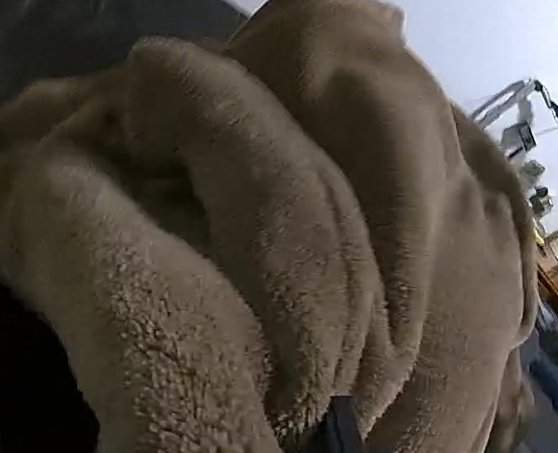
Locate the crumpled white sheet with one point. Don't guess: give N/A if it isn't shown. N/A
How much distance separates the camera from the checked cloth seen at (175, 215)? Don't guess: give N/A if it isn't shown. N/A
